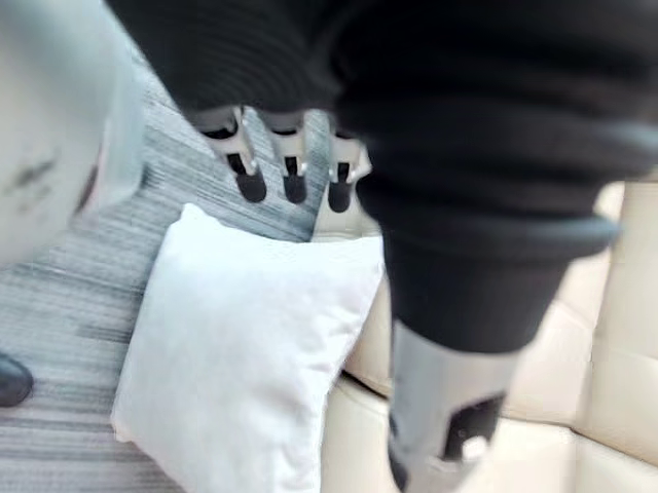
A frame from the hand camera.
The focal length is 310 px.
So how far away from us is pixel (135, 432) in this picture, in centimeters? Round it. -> roughly 45 centimeters
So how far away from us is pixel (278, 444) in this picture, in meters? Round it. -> roughly 0.31 meters
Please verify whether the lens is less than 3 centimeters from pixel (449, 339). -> no
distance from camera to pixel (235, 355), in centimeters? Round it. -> roughly 36 centimeters
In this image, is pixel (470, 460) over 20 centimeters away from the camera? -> no
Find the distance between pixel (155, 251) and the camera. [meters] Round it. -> roughly 0.52 meters
